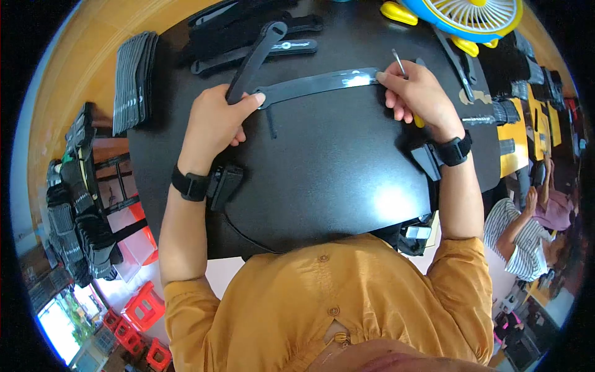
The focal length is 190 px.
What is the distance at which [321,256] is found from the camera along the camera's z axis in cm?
25.6

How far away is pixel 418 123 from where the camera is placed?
24.3 centimetres

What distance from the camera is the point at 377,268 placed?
0.764 feet

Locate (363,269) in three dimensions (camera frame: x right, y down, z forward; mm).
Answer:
(81, 102, 224)

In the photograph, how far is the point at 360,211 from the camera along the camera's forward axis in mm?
287

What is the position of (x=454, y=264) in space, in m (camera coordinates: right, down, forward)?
(0.236, 0.114, 0.207)

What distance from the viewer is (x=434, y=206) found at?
10.81 inches

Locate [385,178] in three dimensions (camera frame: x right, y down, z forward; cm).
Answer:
(13.0, -2.0, 27.5)

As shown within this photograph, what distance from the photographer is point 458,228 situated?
0.769 ft

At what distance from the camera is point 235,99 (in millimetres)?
213

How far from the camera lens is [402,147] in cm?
26.5

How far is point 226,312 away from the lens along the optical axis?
20.0 centimetres
